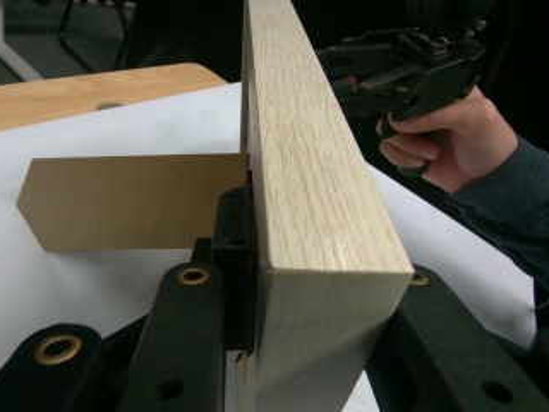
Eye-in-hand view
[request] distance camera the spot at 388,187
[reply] 0.54 m
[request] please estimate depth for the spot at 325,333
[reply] 0.07 m
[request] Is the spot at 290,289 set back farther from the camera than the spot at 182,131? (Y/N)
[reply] N
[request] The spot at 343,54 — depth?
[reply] 0.29 m
